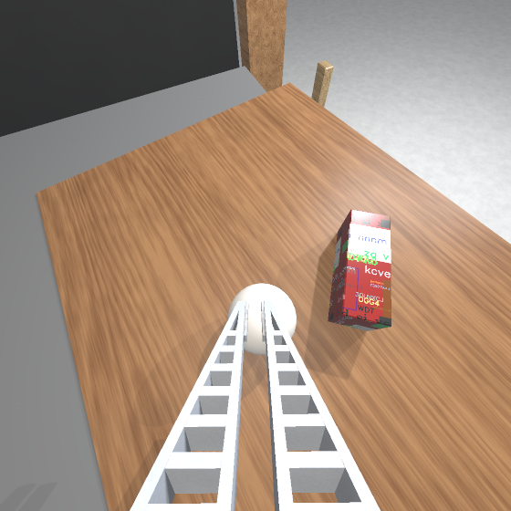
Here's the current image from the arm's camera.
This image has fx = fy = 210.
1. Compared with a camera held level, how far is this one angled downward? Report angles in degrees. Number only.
65
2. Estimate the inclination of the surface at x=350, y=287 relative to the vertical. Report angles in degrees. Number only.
89
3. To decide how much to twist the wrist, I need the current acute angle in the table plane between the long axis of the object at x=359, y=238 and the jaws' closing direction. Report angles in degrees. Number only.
75
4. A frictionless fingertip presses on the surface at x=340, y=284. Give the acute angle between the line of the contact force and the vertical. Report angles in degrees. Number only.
89
